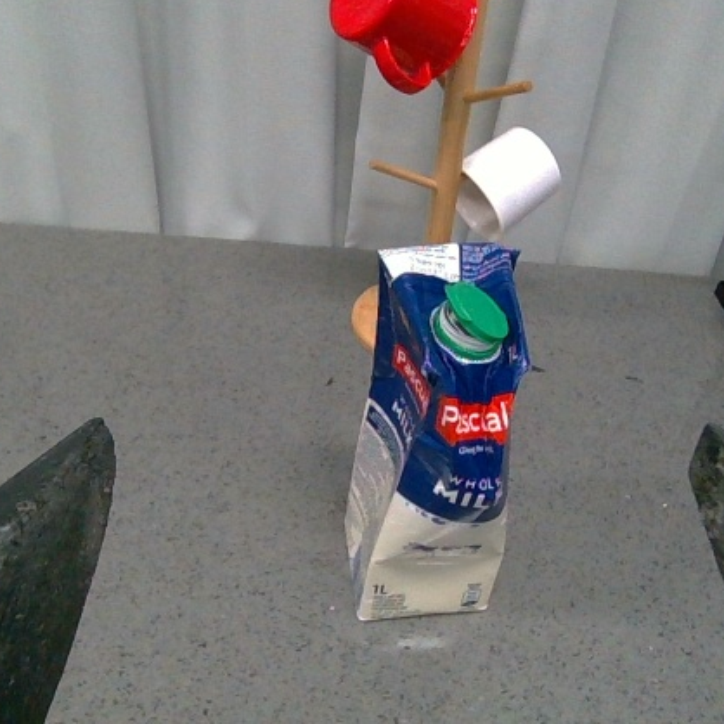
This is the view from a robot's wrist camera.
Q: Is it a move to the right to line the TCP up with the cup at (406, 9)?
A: yes
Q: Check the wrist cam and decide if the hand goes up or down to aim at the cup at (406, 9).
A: up
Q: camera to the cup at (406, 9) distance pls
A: 414 millimetres
